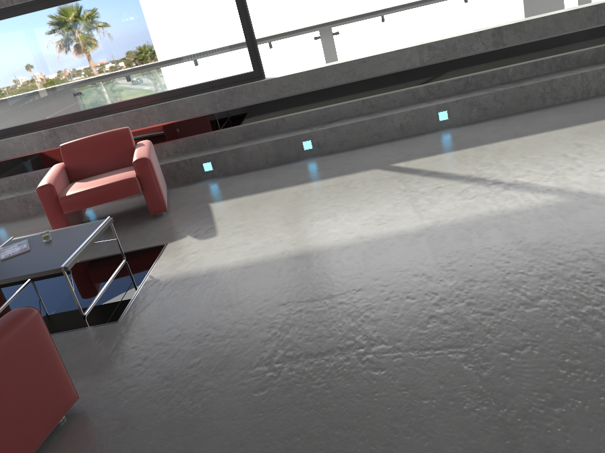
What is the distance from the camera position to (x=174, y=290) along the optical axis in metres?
4.62

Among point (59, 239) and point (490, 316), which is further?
point (59, 239)

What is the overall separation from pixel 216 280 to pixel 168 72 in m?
3.92

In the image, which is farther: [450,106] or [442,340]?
[450,106]

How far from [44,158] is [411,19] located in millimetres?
5777

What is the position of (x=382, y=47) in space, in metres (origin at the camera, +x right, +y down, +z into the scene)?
(1.28, -2.85, 9.52)

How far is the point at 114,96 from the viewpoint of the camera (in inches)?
304

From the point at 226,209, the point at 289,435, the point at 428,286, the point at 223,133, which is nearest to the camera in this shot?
the point at 289,435

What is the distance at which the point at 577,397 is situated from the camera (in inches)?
101

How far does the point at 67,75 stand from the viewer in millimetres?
7647

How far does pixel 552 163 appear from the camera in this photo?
5.23 m

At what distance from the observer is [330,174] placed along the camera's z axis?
6442mm

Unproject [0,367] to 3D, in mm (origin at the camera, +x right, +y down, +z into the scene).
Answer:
(-1455, 681, 2915)

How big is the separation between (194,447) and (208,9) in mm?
5771

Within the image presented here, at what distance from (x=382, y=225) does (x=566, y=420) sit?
8.35 ft

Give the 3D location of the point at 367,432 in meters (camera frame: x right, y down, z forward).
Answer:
(0.30, 0.93, 2.69)

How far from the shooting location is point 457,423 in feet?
8.56

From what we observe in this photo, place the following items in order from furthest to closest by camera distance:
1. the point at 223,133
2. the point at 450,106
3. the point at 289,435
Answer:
1. the point at 223,133
2. the point at 450,106
3. the point at 289,435

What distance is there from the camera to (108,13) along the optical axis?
734 cm

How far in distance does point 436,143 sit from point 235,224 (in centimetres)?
248

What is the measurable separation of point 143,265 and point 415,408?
10.4ft

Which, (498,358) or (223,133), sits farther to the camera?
(223,133)

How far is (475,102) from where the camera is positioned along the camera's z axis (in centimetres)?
699
